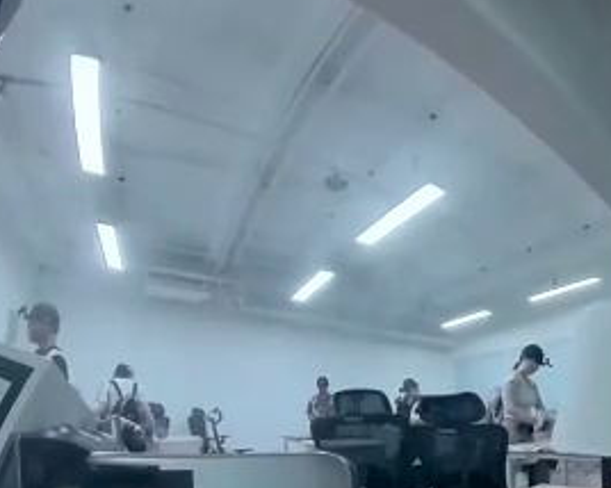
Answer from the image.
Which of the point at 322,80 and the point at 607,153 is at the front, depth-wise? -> the point at 607,153
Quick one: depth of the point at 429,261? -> 18.2 ft, roughly.
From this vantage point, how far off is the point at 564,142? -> 4.2 ft.
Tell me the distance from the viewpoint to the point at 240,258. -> I'd estimate 19.3 ft.
